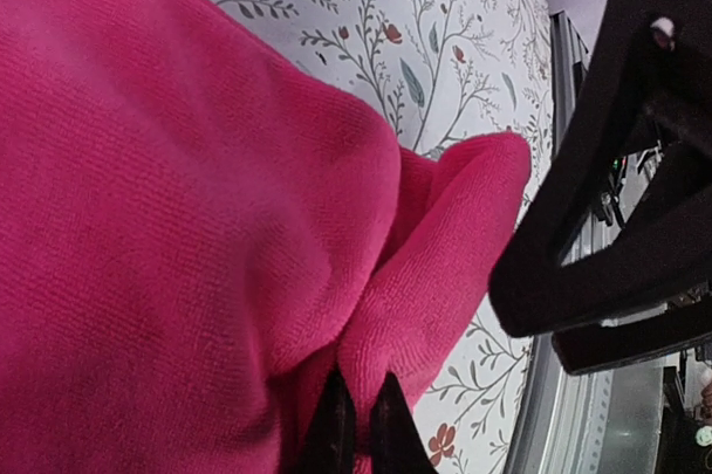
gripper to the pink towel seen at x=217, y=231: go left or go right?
Left
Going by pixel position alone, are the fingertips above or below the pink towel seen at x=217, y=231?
Below
